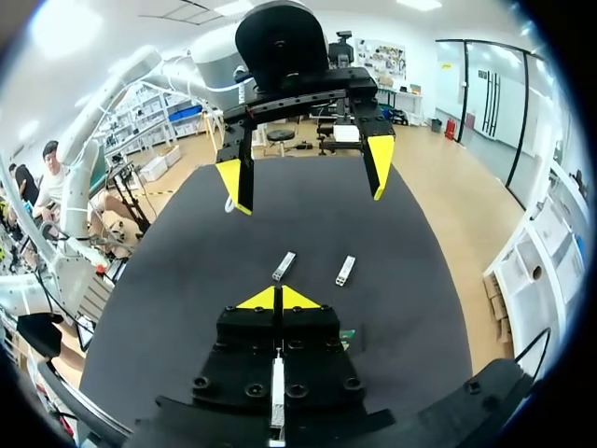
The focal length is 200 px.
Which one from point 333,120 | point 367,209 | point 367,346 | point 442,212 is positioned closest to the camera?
point 367,346

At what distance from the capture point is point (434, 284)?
0.248 m

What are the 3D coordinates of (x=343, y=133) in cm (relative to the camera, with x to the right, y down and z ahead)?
(69.9, -99.5, 213.8)

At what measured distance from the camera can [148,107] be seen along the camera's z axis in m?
3.521

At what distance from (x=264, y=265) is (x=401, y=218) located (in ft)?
0.979

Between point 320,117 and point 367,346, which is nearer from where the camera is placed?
point 367,346

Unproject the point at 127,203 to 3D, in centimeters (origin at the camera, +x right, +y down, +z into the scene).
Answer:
(-129.9, -11.7, 123.8)

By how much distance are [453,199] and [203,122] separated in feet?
15.137

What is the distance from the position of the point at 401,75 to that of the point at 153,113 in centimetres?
586.5

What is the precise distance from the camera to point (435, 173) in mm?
1826

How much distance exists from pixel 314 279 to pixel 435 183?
2.155m

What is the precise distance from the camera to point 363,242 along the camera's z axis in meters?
0.342

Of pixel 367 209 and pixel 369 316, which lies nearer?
pixel 369 316

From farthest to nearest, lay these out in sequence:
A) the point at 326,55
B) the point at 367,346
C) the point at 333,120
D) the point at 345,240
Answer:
the point at 333,120, the point at 345,240, the point at 367,346, the point at 326,55

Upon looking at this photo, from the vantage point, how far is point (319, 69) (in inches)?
5.21

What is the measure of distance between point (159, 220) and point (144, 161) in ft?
13.015

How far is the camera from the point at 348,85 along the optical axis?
0.410 ft

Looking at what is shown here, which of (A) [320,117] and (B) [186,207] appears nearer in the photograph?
(B) [186,207]

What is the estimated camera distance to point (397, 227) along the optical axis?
0.356 m

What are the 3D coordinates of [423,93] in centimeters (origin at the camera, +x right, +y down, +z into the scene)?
(309.8, -277.6, 295.2)

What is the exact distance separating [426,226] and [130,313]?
627 mm

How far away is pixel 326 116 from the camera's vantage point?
311.0 centimetres

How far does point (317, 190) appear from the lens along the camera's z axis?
47.1cm
